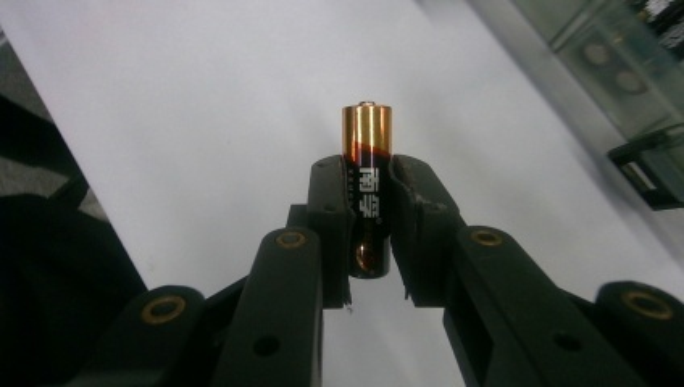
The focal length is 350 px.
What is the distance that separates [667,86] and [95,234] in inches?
13.90

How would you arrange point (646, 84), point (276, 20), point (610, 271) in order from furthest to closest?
point (276, 20)
point (610, 271)
point (646, 84)

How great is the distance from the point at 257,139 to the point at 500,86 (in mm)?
105

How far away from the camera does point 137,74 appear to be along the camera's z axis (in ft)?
0.538

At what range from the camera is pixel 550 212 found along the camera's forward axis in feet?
0.455

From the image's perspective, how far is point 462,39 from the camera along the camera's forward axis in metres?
0.147

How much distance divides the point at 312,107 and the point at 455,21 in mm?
71

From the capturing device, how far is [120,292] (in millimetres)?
270

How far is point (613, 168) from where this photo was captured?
0.136 m

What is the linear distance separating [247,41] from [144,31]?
5.2cm

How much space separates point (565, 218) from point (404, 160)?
86mm

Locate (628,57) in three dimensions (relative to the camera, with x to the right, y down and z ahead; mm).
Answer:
(89, -42, 107)

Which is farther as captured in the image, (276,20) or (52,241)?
(52,241)

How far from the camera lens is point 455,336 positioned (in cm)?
7.3

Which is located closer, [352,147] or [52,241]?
[352,147]

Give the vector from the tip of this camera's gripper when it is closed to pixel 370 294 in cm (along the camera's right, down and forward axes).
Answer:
(0.3, 3.5, 3.3)

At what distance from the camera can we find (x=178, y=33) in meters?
0.163

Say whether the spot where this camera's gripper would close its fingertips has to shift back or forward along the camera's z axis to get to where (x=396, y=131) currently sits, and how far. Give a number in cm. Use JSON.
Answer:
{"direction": "forward", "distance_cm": 3.5}

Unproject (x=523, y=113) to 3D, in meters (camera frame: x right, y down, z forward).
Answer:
(0.074, -0.032, 0.142)

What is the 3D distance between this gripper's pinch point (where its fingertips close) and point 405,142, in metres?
0.048

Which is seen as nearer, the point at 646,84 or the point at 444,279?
the point at 444,279

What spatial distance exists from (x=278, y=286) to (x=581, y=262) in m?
0.130

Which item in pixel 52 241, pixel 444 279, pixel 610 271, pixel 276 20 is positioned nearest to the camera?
pixel 444 279

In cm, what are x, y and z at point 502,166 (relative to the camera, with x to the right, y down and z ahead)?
(6.5, -1.1, 14.2)

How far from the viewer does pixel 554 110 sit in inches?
5.53

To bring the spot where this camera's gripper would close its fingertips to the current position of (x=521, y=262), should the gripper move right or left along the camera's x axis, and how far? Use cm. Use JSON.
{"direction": "right", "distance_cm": 2.5}

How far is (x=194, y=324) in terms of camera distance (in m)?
0.056
